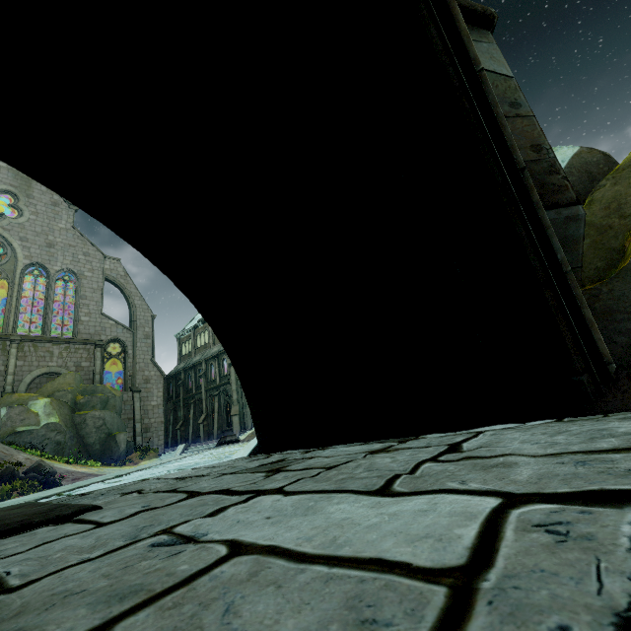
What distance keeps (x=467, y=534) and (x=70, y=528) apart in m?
1.84

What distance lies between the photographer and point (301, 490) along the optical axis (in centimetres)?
147

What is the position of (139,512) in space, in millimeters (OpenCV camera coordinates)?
(-908, 1015, 1628)

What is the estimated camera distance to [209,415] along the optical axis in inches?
1366

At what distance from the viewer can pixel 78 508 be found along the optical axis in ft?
6.41

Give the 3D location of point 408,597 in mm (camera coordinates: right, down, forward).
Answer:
(150, 456, 509)

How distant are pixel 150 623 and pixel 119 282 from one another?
38.3m

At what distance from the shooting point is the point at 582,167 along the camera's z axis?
8.49m

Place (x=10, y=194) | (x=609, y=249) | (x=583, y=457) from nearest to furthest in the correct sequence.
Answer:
(x=583, y=457) < (x=609, y=249) < (x=10, y=194)

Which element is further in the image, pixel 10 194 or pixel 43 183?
pixel 10 194

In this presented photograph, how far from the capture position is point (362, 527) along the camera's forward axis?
835mm

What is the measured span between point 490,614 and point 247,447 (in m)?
4.67

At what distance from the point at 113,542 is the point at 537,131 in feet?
16.5

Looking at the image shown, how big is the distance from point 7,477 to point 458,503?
805 inches

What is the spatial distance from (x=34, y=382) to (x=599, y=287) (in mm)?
34442

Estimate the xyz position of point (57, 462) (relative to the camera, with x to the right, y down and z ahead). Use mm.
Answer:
(-15501, 8862, 18969)

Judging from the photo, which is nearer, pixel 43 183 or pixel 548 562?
pixel 548 562

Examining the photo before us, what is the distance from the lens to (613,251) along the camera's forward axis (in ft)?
20.1

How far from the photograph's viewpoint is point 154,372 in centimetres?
3250

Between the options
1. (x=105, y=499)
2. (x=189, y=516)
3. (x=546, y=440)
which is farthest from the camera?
(x=105, y=499)

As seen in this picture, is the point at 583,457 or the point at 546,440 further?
the point at 546,440

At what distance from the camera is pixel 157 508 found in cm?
168

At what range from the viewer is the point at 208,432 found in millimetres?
34188
